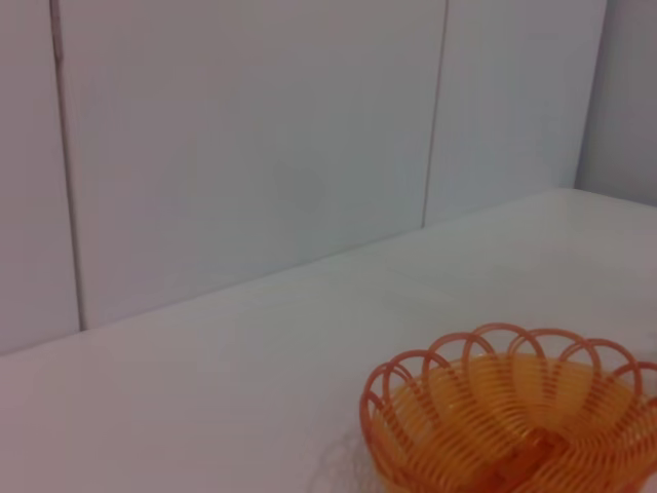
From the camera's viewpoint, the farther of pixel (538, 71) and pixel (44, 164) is pixel (538, 71).
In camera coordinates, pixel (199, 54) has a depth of 0.436 m.
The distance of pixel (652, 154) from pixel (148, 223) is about 0.692 m.
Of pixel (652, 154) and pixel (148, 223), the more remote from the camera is pixel (652, 154).
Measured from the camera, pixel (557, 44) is 0.766 m away.
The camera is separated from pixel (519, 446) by 0.318 m.
